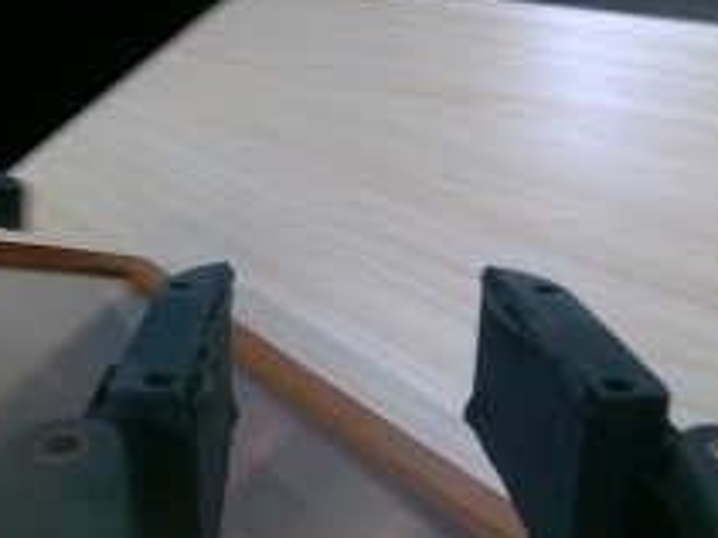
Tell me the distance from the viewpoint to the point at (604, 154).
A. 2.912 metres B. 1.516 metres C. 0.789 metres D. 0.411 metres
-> D
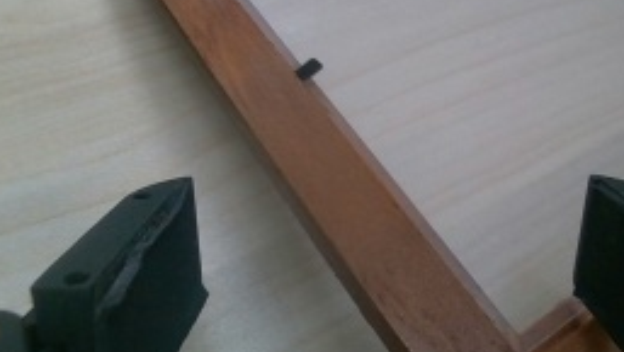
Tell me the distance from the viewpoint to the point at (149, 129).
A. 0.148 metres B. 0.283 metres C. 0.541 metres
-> A
